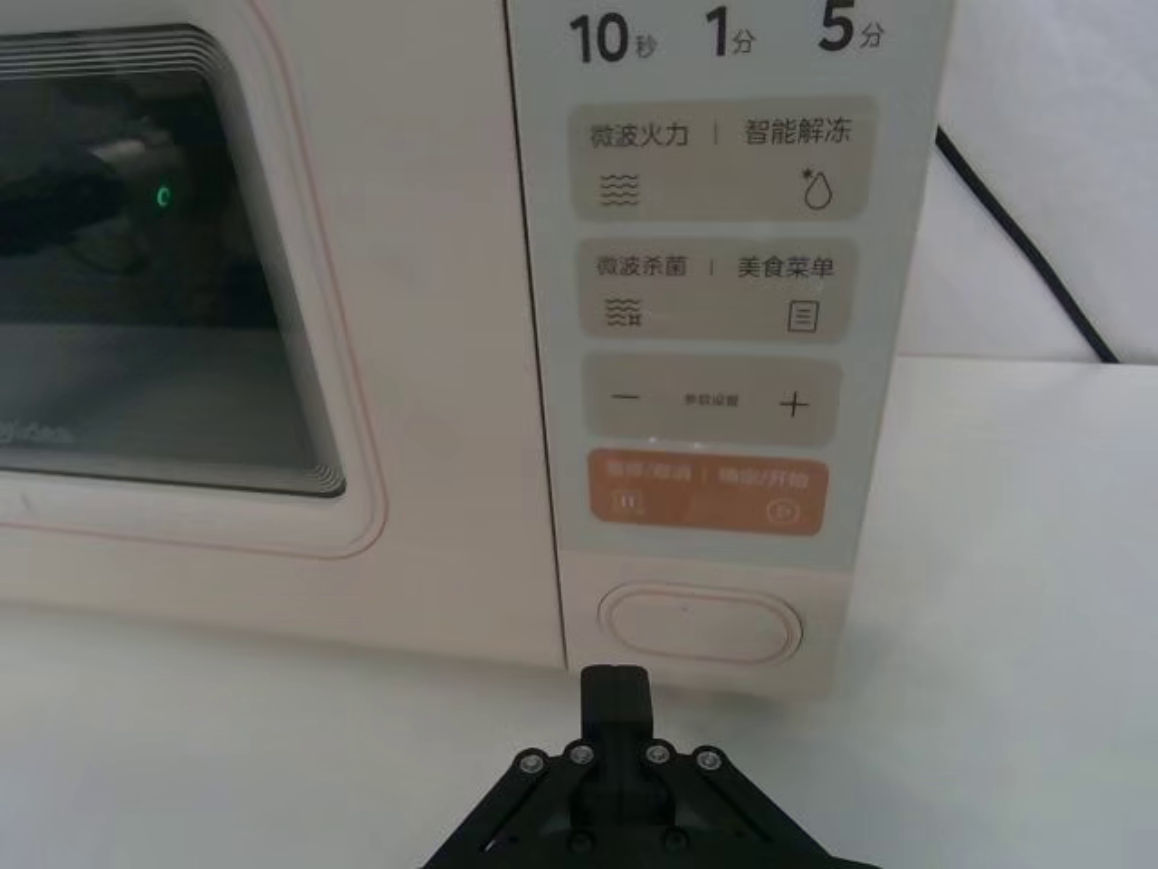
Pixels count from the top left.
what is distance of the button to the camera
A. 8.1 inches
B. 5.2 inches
A
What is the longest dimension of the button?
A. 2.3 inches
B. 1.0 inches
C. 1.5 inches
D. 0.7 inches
A
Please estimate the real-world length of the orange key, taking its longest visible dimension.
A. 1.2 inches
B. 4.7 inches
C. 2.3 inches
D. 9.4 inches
C
